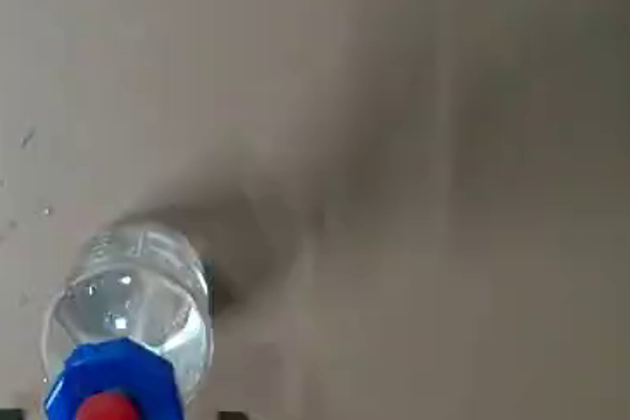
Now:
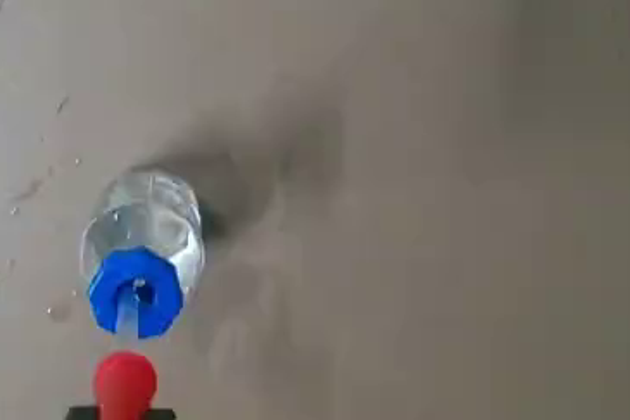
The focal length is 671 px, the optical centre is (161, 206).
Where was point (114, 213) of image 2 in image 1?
[89, 285]
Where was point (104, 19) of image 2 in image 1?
[80, 29]
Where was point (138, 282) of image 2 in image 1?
[118, 389]
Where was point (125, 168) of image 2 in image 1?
[109, 221]
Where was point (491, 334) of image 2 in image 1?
out of view
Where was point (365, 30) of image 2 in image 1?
[417, 41]
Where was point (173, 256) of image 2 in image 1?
[170, 341]
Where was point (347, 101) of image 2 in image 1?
[395, 132]
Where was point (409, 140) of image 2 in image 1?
[476, 183]
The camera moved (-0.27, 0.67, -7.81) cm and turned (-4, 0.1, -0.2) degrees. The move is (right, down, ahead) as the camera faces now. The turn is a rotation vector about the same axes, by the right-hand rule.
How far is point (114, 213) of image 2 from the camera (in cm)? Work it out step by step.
Match in image 1: (89, 285)
Lens distortion: small
With the camera's turn undone = (89, 285) rotated by (4, -0.1, 0.2) degrees = (88, 238)
Disparity in x = 88 − 114 = -26 px
Pixels from centre = 88 − 161 = -73 px
Depth = (focal length × move right − pixels from centre × move ahead) ÷ disparity = (671 × (-0.27) − (-73) × (-7.81)) ÷ (-26) = (-181.17 − 570.13) ÷ (-26) = -751.3 ÷ (-26) = 28.9 cm
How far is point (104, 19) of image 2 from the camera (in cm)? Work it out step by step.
Match in image 1: (80, 29)
Lens distortion: small
With the camera's turn undone = (80, 29) rotated by (4, -0.1, 0.2) degrees = (78, -22)
Disparity in y = -22 − 19 = -41 px
Pixels from centre = -22 − 206 = -228 px
Depth = (focal length × move down − pixels from centre × move ahead) ÷ disparity = (671 × 0.67 − (-228) × (-7.81)) ÷ (-41) = (449.57 − 1780.68) ÷ (-41) = -1331.11 ÷ (-41) = 32.5 cm
